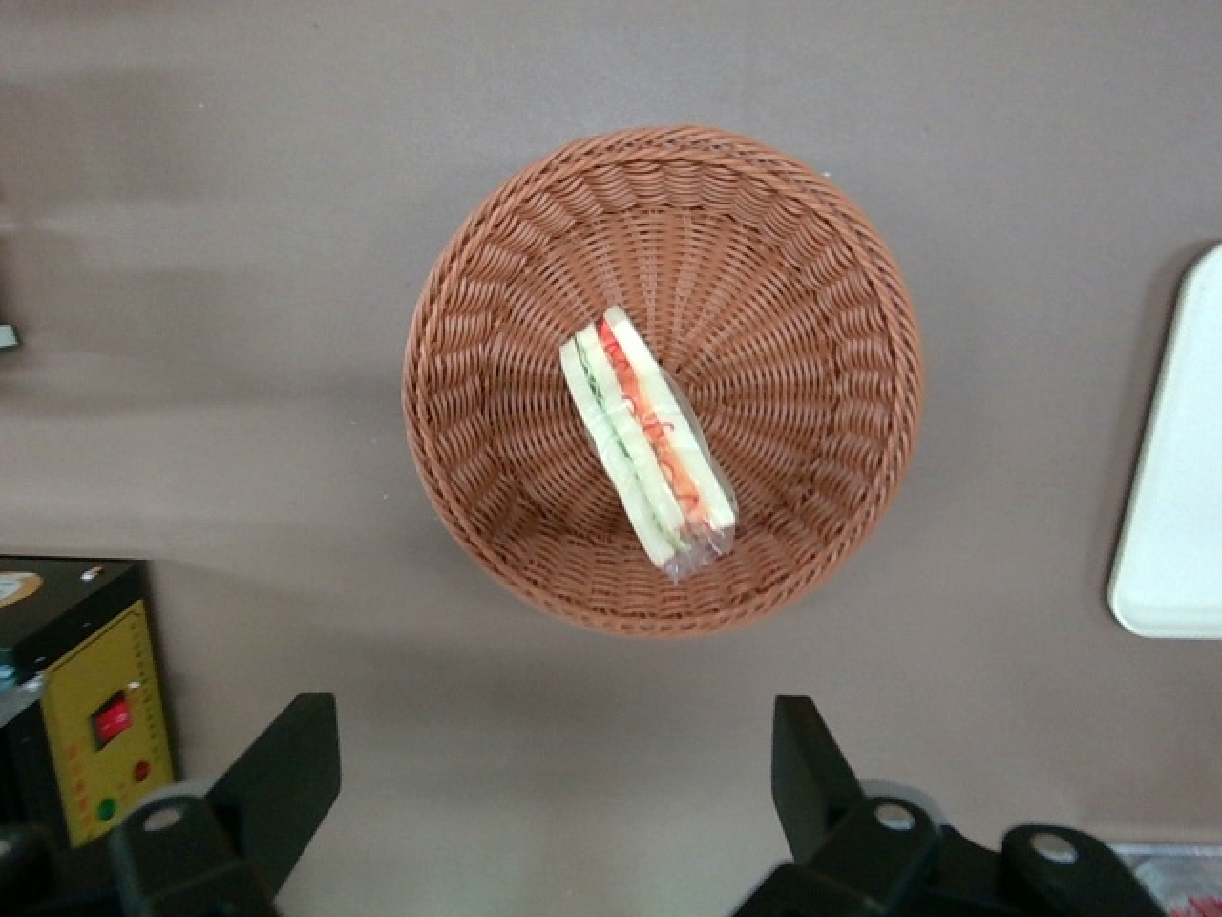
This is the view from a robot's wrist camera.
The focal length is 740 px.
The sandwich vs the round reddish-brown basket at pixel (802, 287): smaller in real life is the sandwich.
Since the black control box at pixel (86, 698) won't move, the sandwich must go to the left in the image to meet it.
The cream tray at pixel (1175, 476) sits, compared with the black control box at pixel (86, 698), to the right in the photo.
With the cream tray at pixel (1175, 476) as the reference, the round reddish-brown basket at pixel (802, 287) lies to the left in the picture.
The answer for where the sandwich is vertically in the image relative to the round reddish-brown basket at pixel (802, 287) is down.
